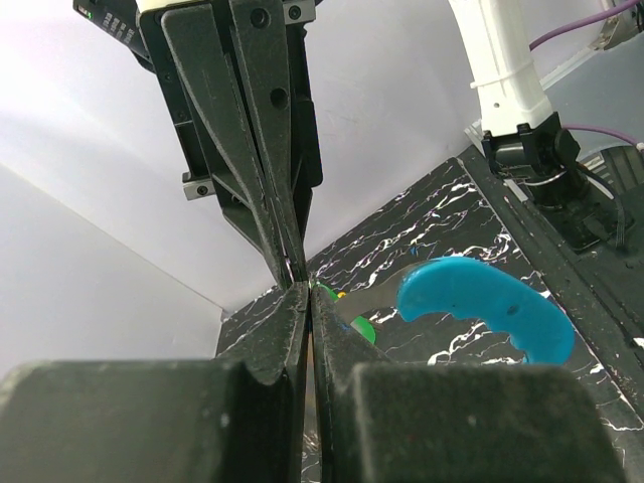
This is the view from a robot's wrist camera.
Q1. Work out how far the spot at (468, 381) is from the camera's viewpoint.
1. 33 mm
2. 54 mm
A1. 1.

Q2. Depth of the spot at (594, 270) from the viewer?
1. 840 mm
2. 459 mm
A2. 2.

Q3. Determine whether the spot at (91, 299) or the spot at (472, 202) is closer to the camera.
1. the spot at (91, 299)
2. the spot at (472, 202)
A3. 2.

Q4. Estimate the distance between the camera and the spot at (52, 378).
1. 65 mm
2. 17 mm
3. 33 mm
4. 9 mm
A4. 3.

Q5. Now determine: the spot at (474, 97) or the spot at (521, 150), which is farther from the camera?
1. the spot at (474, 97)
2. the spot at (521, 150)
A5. 1.

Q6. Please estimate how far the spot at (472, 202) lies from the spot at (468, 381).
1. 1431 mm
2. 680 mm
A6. 2.

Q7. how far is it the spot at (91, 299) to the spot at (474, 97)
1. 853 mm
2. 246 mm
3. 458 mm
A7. 1.

